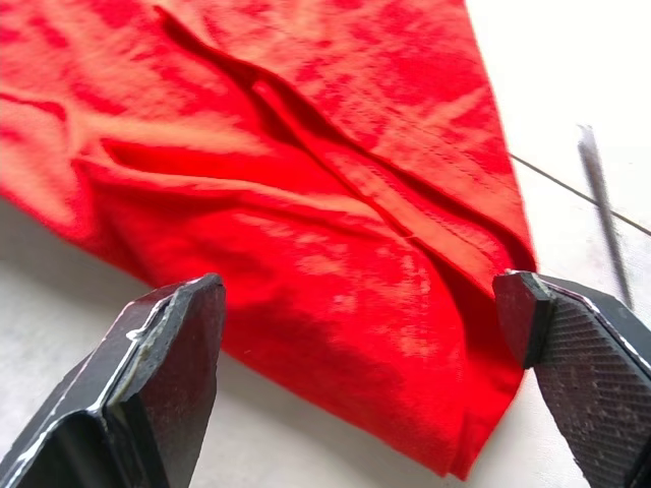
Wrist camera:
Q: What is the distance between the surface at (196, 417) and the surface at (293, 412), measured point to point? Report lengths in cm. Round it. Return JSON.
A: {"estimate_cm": 7}
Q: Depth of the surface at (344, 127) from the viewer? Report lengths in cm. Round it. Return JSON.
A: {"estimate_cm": 14}
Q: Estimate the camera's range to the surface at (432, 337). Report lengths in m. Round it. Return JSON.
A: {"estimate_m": 0.12}
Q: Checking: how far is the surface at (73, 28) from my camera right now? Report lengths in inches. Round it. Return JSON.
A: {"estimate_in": 6}
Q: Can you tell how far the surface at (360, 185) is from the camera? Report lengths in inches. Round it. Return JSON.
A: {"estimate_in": 5}
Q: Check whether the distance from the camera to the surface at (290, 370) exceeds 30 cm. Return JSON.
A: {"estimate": false}
